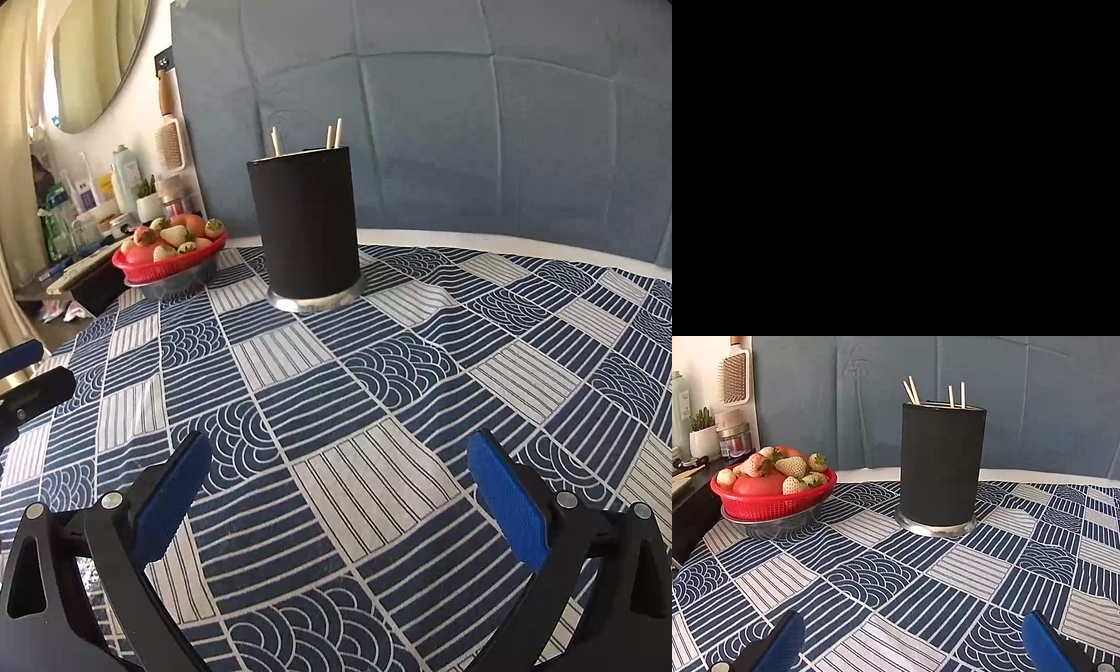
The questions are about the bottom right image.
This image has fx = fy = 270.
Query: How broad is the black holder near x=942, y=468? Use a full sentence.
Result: The estimated width of the black holder near x=942, y=468 is 3.9 inches.
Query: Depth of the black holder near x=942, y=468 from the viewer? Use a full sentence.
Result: The black holder near x=942, y=468 lies at roughly 12.0 inches from the camera.
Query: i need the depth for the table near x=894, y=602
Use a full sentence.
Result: Looking through the camera, the table near x=894, y=602 is about 9.5 inches away.
